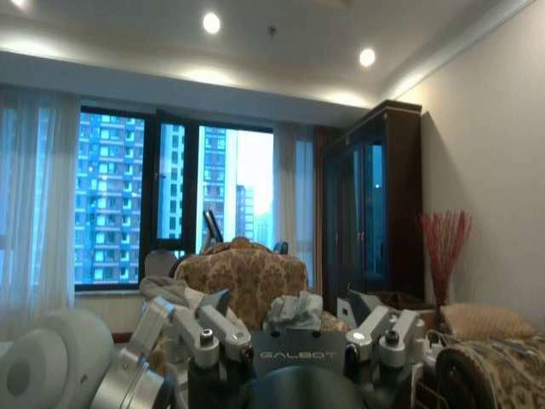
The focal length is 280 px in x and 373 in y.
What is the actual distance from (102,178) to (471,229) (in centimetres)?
421.7

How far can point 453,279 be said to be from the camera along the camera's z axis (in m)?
2.409

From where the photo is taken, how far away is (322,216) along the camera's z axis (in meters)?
4.124

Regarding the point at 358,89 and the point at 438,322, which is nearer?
the point at 438,322

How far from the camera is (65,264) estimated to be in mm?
3424

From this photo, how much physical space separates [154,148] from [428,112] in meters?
3.450

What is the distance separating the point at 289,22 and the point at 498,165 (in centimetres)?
196.5

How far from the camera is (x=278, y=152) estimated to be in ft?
13.649

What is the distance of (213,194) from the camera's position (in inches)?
160.87

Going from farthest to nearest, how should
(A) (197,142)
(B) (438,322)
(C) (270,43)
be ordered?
(A) (197,142), (C) (270,43), (B) (438,322)

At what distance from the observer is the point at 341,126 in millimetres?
3966

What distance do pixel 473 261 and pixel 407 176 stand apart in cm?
80.9

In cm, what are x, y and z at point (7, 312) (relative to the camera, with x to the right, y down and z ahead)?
(-307.1, 90.4, 315.1)

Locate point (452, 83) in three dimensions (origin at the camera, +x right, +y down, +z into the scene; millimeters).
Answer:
(1626, -854, 2516)

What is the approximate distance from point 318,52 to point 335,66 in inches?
11.69

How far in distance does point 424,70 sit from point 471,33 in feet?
1.609

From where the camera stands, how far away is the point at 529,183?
6.252 ft

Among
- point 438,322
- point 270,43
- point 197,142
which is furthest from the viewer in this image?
point 197,142

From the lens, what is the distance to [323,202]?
412.2 cm

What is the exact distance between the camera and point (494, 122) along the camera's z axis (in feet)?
7.031

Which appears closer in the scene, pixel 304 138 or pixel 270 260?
pixel 270 260

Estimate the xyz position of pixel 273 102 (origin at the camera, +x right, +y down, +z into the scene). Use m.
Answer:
(-0.018, -0.950, 3.335)

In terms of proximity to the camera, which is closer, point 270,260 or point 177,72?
point 270,260
